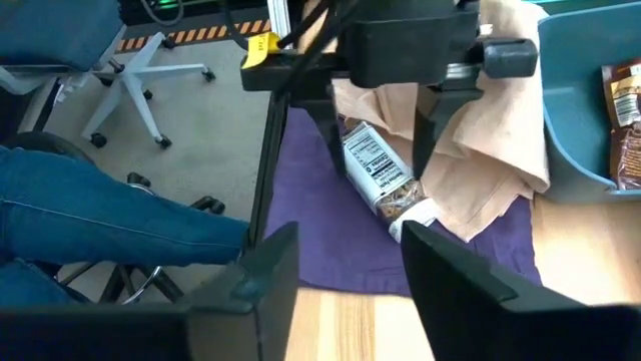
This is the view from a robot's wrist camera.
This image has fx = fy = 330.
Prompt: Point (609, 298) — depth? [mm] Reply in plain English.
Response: Point (609, 298) is at a depth of 244 millimeters.

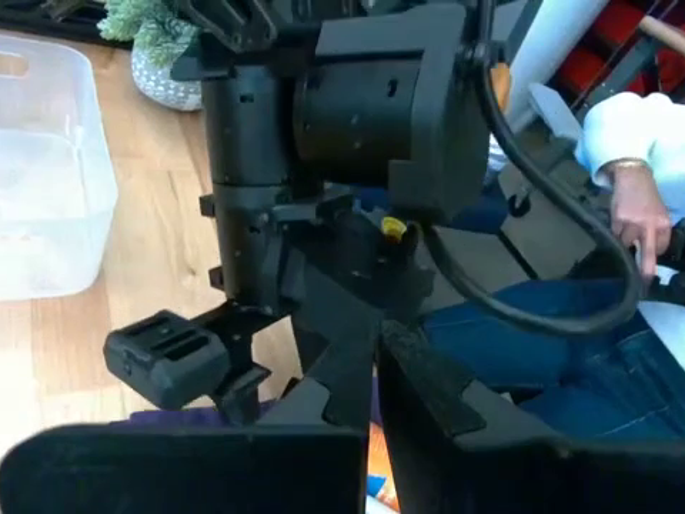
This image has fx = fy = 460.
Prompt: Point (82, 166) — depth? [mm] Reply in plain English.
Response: Point (82, 166) is at a depth of 387 millimeters.

